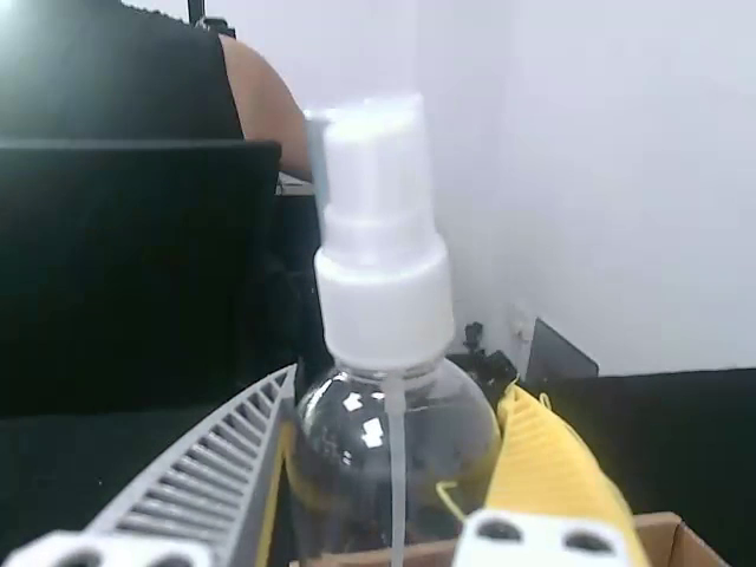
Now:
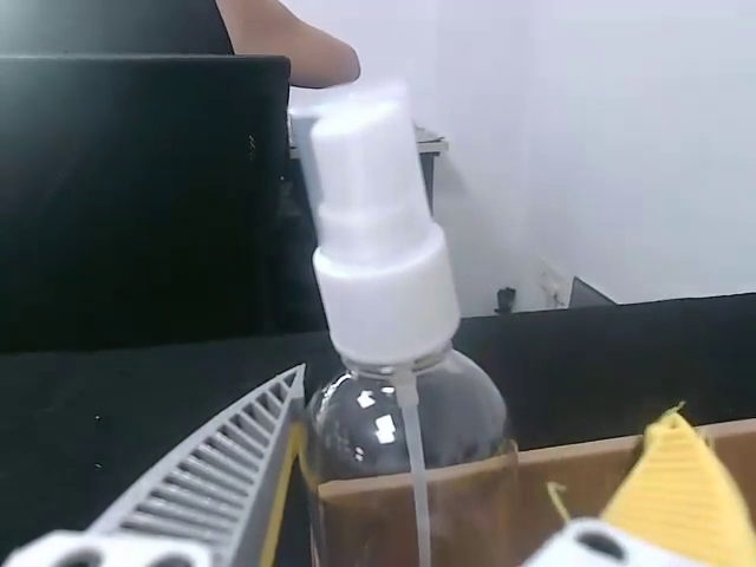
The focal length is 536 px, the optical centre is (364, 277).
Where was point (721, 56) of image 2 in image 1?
[669, 128]
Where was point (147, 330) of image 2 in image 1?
[129, 375]
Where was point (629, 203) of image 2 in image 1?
[586, 254]
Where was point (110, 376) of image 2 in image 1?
[108, 441]
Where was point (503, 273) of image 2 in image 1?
[474, 311]
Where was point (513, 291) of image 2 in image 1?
[480, 326]
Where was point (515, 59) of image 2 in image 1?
[486, 110]
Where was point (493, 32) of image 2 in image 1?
[466, 83]
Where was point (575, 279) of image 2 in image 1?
[538, 320]
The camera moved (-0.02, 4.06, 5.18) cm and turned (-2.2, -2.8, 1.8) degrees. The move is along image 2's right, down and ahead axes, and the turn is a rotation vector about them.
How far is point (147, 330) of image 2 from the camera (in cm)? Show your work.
Match in image 1: (129, 375)
Lens distortion: small
Without the rotation = (129, 375) rotated by (2.2, 2.8, -1.8) degrees = (164, 359)
Disparity in y = 359 − 330 = 29 px
Pixels from centre = 359 − 277 = 82 px
Depth = (focal length × move down − pixels from centre × move ahead) / disparity = (536 × 4.06 − 82 × 5.18) / 29 = (2176.16 − 424.76) / 29 = 1751.4 / 29 = 60.4 cm
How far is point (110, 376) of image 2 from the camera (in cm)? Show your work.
Match in image 1: (108, 441)
Lens distortion: small
Without the rotation = (108, 441) rotated by (2.2, 2.8, -1.8) degrees = (147, 423)
Disparity in y = 423 − 376 = 47 px
Pixels from centre = 423 − 277 = 146 px
Depth = (focal length × move down − pixels from centre × move ahead) / disparity = (536 × 4.06 − 146 × 5.18) / 47 = (2176.16 − 756.28) / 47 = 1419.88 / 47 = 30.2 cm
